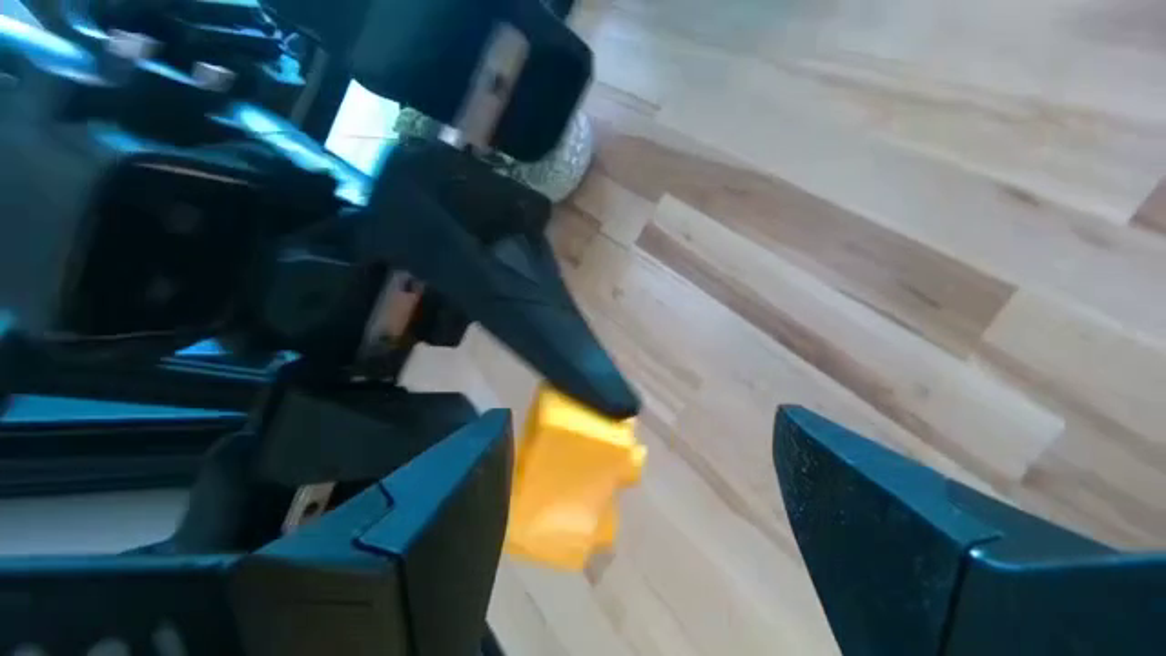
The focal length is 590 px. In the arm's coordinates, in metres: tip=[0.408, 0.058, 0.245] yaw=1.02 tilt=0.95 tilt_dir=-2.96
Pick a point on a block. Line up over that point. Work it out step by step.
Block: pixel (569, 478)
Where the gripper would land: (966, 475)
Gap right in the image ≈ -0.027 m
Gap up in the image ≈ -0.007 m
Image right, in the arm's axes = (cos(yaw), sin(yaw)) = (cos(1.02), sin(1.02)) = (0.523, 0.852)
Image up, in the arm's axes = (-sin(yaw), cos(yaw)) = (-0.852, 0.523)
Move = gap right × image right + gap up × image up = -0.027 × (0.523, 0.852) + (-0.007) × (-0.852, 0.523) = (-0.008, -0.027) m
New position = tip + move = (0.408, 0.058) + (-0.008, -0.027) = (0.400, 0.031) m
Length of the move = √((-0.008)² + (-0.027)²) = 0.028 m
Lined up already (within 0.02 m)? 0.028 ≥ 0.02, so no
